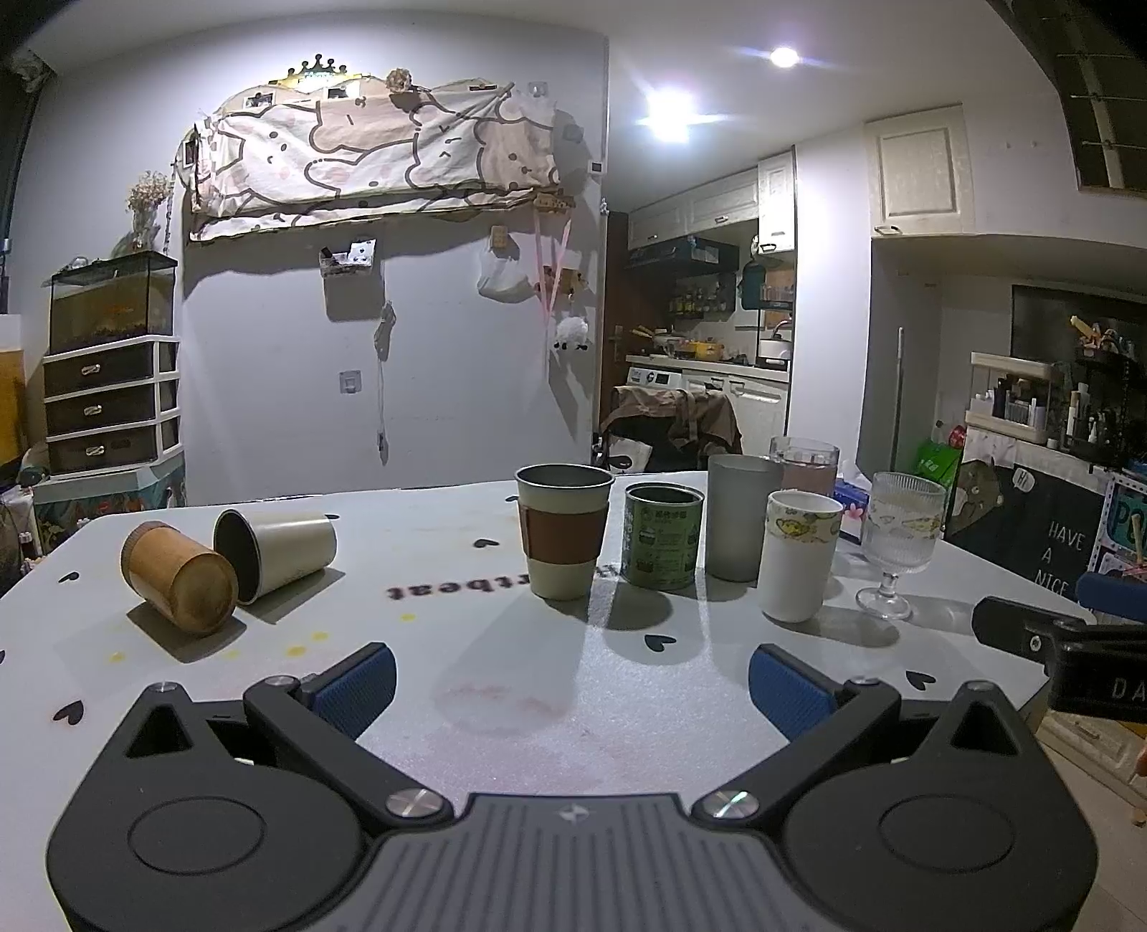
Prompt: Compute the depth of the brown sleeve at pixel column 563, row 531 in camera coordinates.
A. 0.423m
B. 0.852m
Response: A. 0.423m

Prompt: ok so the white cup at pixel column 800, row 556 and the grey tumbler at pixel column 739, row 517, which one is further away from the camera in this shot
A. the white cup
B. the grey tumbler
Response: B. the grey tumbler

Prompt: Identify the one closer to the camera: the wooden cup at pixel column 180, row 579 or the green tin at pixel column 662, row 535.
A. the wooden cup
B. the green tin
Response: A. the wooden cup

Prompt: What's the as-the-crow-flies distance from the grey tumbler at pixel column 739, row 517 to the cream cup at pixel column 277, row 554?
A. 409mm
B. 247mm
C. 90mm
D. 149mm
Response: A. 409mm

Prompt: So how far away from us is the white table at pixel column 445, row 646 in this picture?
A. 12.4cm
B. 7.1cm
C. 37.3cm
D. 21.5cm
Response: C. 37.3cm

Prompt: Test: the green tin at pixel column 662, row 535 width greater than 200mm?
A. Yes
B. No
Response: B. No

